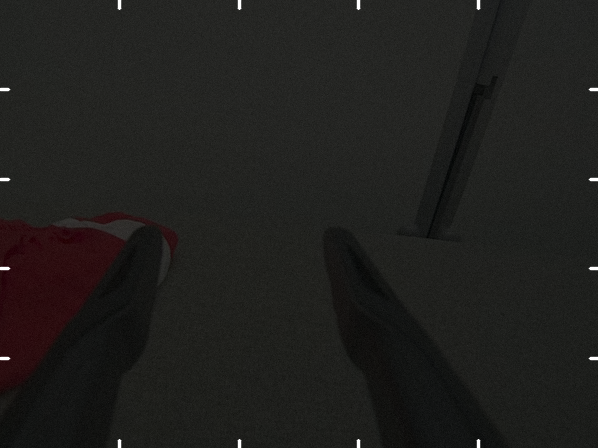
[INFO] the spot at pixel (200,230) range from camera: 41.8 centimetres.
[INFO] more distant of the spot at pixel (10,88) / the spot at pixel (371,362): The spot at pixel (10,88).
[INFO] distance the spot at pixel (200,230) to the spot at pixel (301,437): 24.1 centimetres.
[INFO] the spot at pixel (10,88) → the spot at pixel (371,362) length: 79.5 centimetres.
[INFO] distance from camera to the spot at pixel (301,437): 22.4 centimetres.
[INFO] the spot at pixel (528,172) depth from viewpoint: 72.9 centimetres.
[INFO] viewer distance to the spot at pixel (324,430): 22.9 centimetres.
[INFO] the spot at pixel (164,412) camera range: 22.4 centimetres.
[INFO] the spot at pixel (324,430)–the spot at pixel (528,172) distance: 64.6 centimetres.
